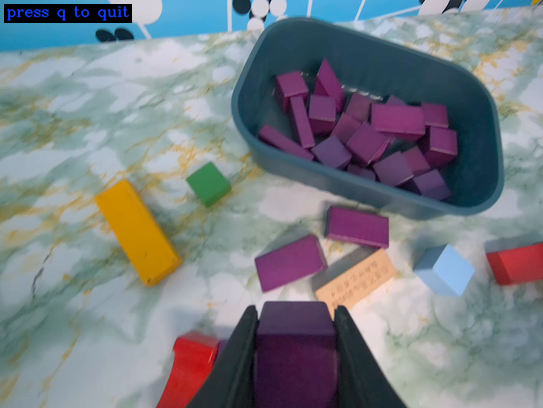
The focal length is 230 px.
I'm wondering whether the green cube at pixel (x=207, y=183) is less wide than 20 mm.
no
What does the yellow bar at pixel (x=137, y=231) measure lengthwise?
roughly 91 mm
